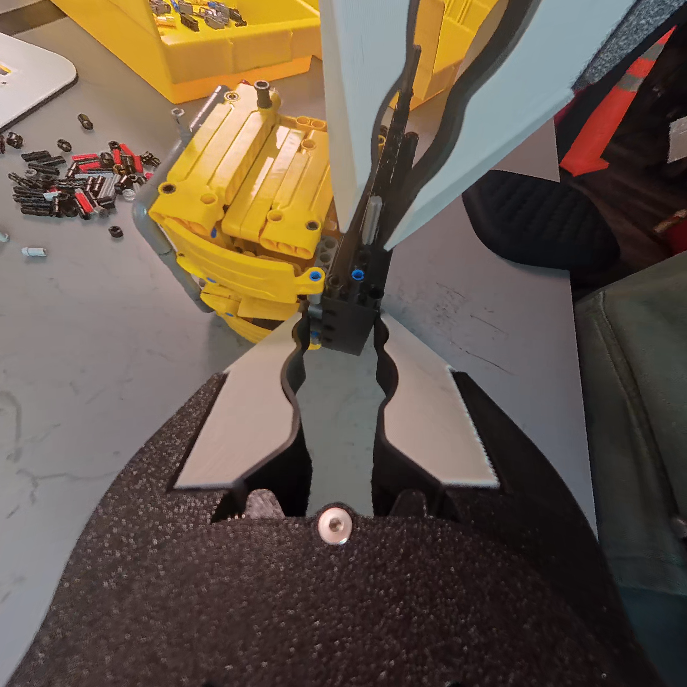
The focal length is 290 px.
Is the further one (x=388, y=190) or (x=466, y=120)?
(x=388, y=190)

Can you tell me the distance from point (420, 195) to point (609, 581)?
99mm

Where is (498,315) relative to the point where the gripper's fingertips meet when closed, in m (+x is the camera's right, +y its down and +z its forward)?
(0.138, -0.010, 0.103)

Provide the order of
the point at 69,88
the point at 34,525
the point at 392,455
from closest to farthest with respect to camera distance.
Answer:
the point at 392,455, the point at 34,525, the point at 69,88

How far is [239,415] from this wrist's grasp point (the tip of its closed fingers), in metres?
0.086

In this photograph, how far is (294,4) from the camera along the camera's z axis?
323mm

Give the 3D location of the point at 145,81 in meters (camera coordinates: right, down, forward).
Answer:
(-0.191, -0.253, 0.279)

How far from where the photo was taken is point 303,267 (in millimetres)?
127

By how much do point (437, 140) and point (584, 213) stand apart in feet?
1.177

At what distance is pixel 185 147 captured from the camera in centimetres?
12.1

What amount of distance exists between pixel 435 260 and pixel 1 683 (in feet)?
1.104

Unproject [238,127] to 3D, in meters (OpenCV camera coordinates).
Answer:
(-0.047, -0.096, 0.128)

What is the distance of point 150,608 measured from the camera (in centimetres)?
4.3

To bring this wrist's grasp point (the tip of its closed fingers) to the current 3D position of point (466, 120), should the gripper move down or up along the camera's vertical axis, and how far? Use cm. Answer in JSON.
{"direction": "up", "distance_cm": 4.5}

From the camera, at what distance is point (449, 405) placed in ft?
0.272

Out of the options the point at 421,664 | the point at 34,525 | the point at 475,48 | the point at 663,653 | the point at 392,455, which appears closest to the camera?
the point at 421,664

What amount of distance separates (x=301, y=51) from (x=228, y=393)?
404 mm

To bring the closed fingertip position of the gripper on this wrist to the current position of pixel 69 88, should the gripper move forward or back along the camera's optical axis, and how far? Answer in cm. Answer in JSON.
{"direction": "forward", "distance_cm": 9.8}

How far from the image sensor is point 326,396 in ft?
0.614

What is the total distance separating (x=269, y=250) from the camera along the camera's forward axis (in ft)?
0.427

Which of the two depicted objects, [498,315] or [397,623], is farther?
[498,315]

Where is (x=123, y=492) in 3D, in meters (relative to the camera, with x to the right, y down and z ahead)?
(-0.046, 0.031, 0.061)

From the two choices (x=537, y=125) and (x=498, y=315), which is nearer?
(x=537, y=125)

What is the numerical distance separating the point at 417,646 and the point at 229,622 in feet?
0.087

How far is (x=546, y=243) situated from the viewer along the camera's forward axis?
288 mm

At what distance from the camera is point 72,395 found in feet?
0.505

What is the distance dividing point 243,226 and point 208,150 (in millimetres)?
37
